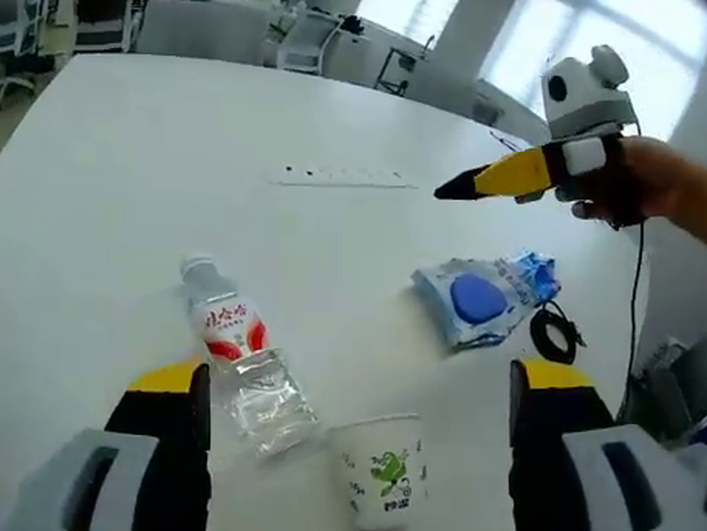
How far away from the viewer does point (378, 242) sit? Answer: 17.5 inches
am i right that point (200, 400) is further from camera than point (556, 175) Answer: No
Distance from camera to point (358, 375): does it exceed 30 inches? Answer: No
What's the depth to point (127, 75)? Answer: 20.0 inches
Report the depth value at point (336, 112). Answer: 29.5 inches
